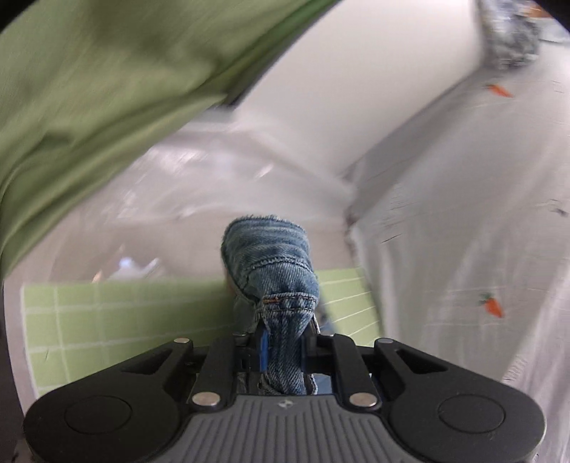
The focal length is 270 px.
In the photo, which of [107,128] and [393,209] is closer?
[107,128]

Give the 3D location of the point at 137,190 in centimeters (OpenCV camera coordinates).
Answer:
(-17.8, -8.4, 28.8)

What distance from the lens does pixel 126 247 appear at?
10.44 inches

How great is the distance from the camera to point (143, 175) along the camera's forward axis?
0.969 feet

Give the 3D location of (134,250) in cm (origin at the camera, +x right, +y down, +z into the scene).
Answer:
(-16.8, -0.8, 27.2)

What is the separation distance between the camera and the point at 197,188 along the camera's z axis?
0.353m

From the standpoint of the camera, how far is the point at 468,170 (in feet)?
1.512

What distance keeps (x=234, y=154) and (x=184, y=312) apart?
266 millimetres

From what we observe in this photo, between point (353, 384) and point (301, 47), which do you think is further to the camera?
point (301, 47)

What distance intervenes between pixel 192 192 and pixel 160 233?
7.9cm

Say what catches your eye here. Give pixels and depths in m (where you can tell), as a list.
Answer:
- green curtain (89, 89)
- clear plastic bag (200, 171)
- mat (106, 313): 0.227 m

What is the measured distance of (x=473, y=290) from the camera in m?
0.462

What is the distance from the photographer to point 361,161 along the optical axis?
2.097ft

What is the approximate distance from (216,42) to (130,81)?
0.436ft

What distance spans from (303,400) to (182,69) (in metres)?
0.409

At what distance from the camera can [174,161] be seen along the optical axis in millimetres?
330

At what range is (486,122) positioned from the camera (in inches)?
16.11

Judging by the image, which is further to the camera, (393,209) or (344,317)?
(393,209)
